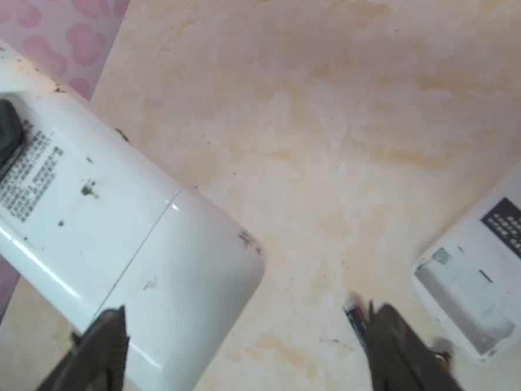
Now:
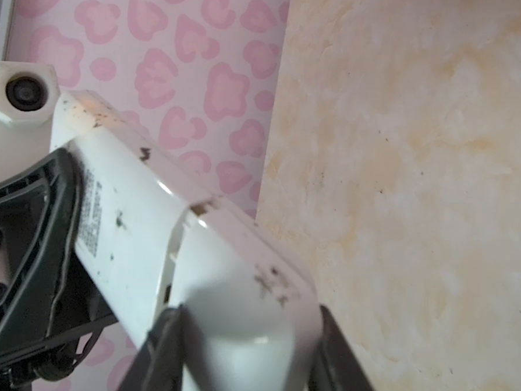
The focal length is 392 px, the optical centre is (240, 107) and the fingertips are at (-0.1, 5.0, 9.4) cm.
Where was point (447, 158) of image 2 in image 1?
[256, 163]
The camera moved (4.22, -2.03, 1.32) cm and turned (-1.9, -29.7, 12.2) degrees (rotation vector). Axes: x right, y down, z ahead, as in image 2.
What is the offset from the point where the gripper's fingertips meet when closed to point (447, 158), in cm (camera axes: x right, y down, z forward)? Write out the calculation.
Match in image 1: (256, 163)
Lens distortion: small
Without the rotation = (256, 163) rotated by (1.9, 29.7, -12.2) degrees = (496, 129)
Parallax in x = 496 - 447 = 49 px
Pixels from centre = 496 - 240 = 256 px
Depth = (focal length × move right - pixels from centre × move ahead) / parallax = (392 × 4.22 - 256 × 1.32) / 49 = (1654.24 - 337.92) / 49 = 1316.32 / 49 = 26.9 cm
Right of the camera ≈ 14.2 cm
Down from the camera ≈ 3.2 cm
Offset = (right, down, depth) - fingertips = (14.2, 3.2, 26.9) - (-0.1, 5.0, 9.4) = (14.3, -1.8, 17.5) cm
Between the fingers? no
